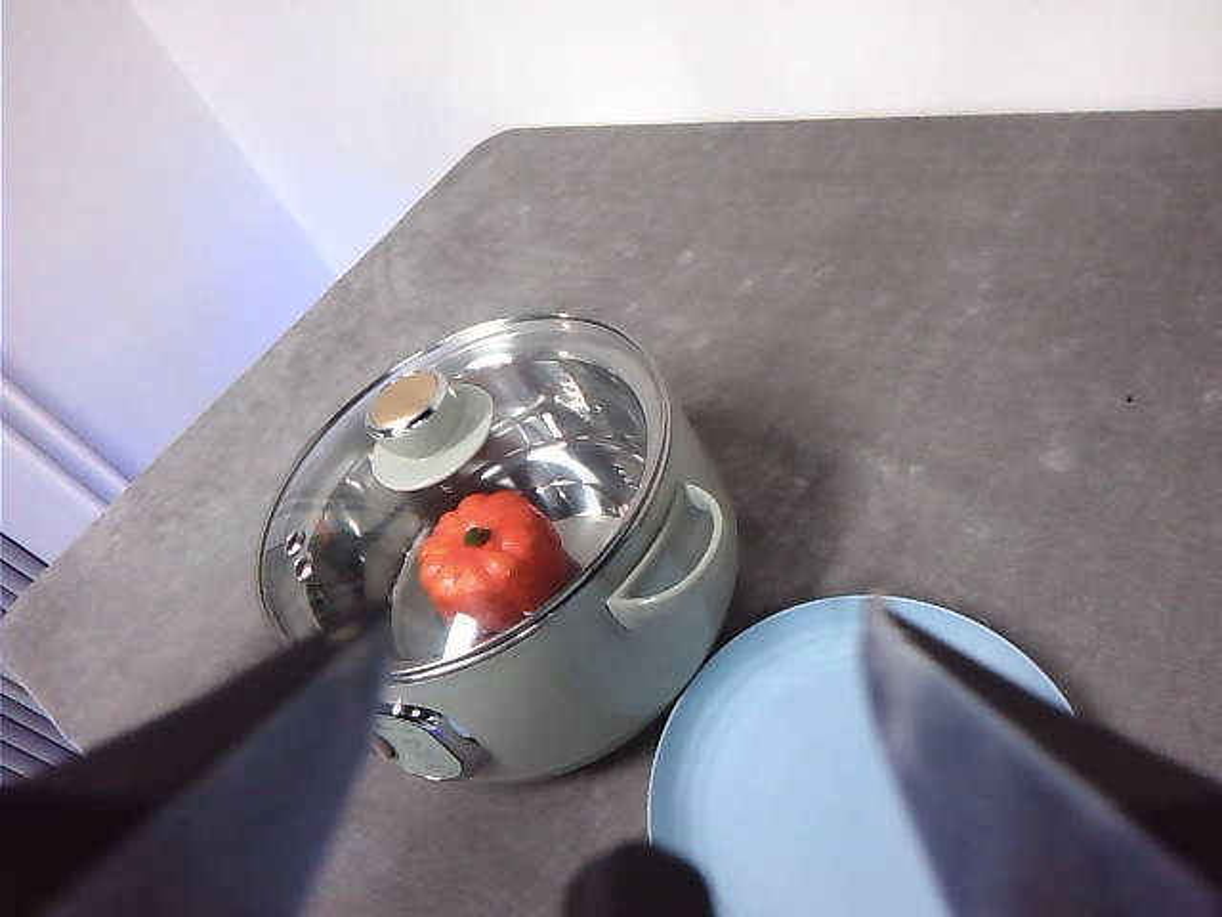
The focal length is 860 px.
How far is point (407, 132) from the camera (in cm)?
118.9
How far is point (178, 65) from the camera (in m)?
1.366
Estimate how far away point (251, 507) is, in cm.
74.7
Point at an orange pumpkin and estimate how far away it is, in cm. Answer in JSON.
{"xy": [493, 562], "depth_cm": 45.4}
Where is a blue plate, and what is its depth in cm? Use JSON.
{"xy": [774, 791], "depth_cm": 42.2}
